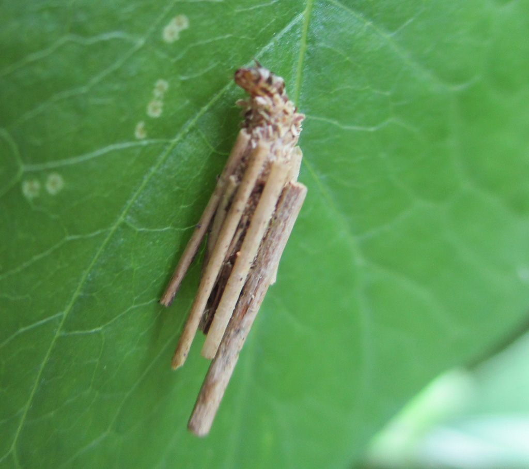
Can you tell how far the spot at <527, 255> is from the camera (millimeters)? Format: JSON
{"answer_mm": 63}
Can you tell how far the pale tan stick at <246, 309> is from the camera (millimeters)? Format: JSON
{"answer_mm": 49}
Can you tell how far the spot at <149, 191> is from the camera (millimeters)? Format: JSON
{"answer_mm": 44}
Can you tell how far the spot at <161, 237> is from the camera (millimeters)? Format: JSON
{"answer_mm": 47}
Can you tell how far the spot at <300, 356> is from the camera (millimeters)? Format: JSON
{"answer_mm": 62}
